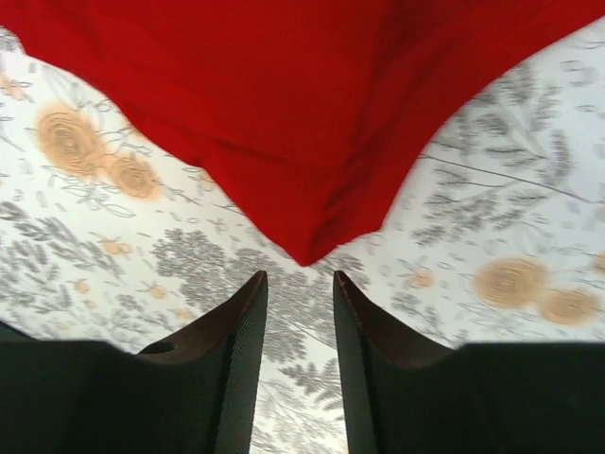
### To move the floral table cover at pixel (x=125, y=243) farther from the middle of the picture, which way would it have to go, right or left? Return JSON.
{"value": "left"}

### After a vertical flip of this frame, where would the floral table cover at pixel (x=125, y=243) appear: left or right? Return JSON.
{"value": "left"}

